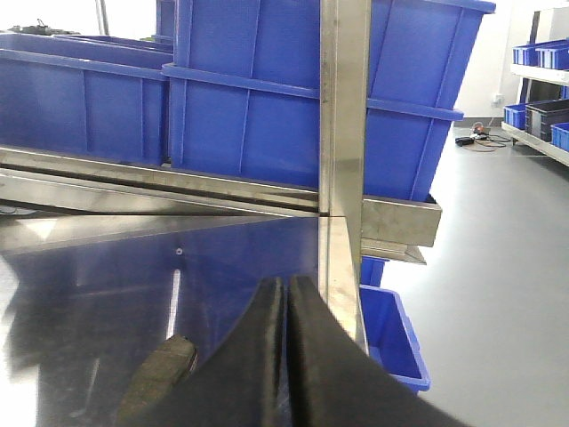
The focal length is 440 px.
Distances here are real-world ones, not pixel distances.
Q: How far are the point at (408, 210) and the point at (306, 174) from each other? No need to be exact.
A: Close to 17 cm.
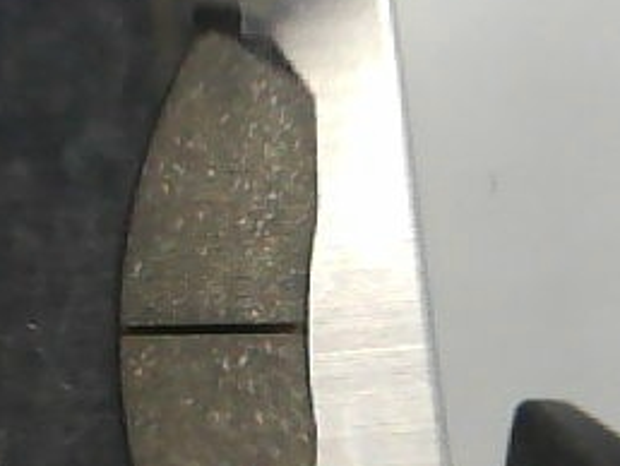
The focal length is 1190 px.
Q: How far are the point at (546, 135) and the point at (611, 315) from each other? No need to be exact.
A: Close to 15 cm.
